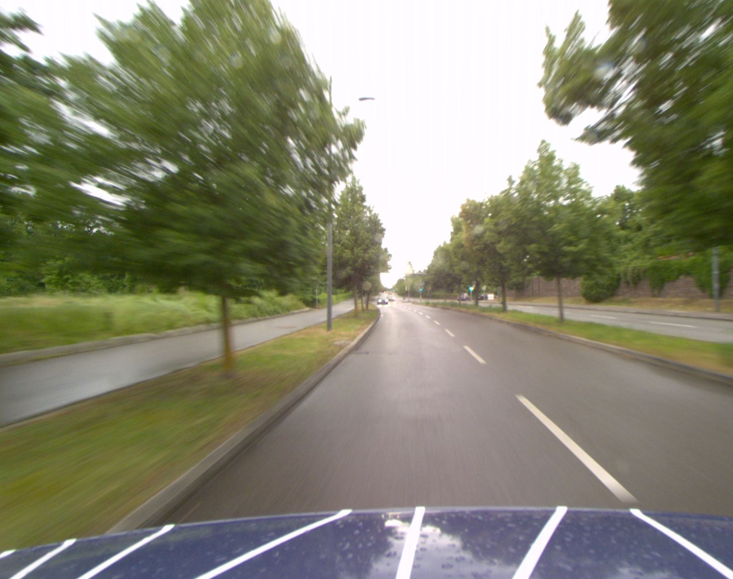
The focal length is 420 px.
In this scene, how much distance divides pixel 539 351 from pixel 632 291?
3048cm

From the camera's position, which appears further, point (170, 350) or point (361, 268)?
point (361, 268)

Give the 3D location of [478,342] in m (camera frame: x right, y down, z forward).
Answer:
(3.70, 1.72, 13.21)

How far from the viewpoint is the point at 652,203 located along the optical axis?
6807 millimetres

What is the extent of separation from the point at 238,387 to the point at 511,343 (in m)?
8.39

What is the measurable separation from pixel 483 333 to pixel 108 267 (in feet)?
42.7

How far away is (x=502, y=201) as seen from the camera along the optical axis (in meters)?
16.0

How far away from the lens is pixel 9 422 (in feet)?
19.3

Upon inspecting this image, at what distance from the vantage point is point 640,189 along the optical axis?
770 centimetres

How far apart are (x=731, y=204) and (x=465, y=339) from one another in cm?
892

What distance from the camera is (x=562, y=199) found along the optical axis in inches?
632

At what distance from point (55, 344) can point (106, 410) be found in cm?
612

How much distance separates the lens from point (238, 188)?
4.88 meters

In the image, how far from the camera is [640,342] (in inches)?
424

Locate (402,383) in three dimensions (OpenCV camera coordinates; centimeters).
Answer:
(74, 179, 792)

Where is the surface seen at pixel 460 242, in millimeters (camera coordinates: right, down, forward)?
(6794, -3258, 28830)

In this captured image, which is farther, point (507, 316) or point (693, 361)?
point (507, 316)

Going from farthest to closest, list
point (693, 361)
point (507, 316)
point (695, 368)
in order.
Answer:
1. point (507, 316)
2. point (693, 361)
3. point (695, 368)

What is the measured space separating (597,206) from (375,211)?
14385mm

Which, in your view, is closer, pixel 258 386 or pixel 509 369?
pixel 258 386

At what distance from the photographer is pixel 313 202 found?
7.57 metres

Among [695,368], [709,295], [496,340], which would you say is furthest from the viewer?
[709,295]

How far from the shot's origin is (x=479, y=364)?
30.4 feet
